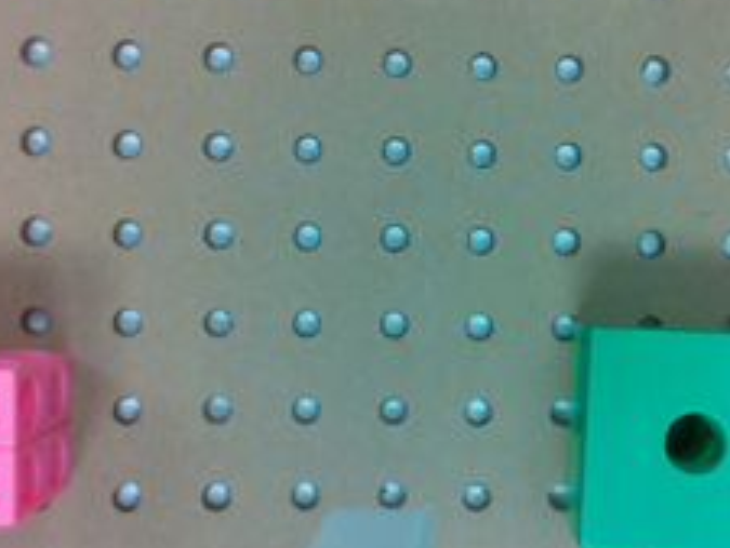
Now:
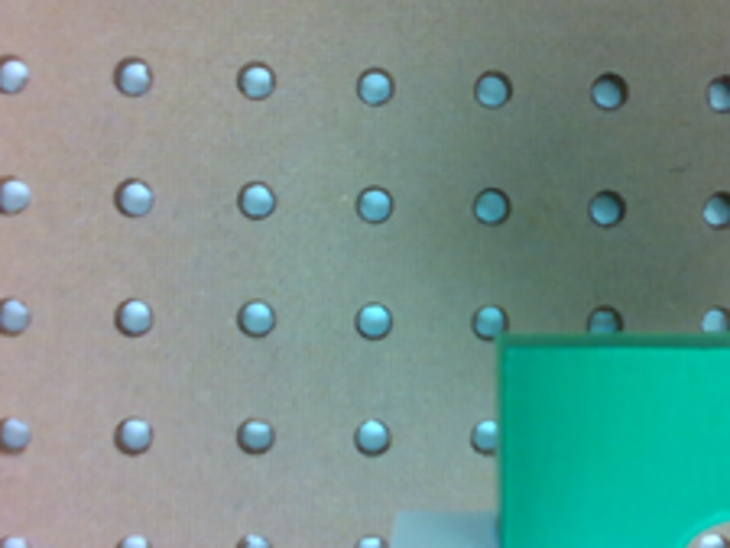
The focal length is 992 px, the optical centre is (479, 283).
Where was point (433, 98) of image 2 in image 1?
[523, 163]
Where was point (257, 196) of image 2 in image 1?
[394, 234]
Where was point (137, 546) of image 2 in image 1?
[307, 491]
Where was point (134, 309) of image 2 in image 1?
[306, 317]
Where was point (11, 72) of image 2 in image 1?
[217, 145]
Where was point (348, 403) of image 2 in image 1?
[460, 387]
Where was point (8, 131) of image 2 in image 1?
[217, 188]
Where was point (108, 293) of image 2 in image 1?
[288, 305]
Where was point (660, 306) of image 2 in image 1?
[690, 315]
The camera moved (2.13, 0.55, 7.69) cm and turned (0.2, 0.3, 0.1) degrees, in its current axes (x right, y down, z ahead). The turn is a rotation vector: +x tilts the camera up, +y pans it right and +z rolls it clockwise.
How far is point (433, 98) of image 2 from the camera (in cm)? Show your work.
In image 1: (523, 163)
Lens distortion: small
With the camera's turn undone = (523, 163) rotated by (-0.2, -0.3, -0.1) degrees = (518, 166)
Disparity in x = 518 - 433 = 85 px
Pixels from centre = 518 - 479 = 39 px
Depth = (focal length · move right - pixels from centre · move ahead) / disparity = (992 · 2.13 - 39 · 7.69) / 85 = (2112.96 - 299.91) / 85 = 1813.05 / 85 = 21.3 cm
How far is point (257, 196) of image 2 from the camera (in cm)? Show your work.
In image 1: (394, 234)
Lens distortion: small
With the camera's turn undone = (394, 234) rotated by (-0.2, -0.3, -0.1) degrees = (389, 238)
Disparity in x = 389 - 257 = 132 px
Pixels from centre = 389 - 479 = -90 px
Depth = (focal length · move right - pixels from centre · move ahead) / disparity = (992 · 2.13 - (-90) · 7.69) / 132 = (2112.96 - (-692.1)) / 132 = 2805.06 / 132 = 21.3 cm
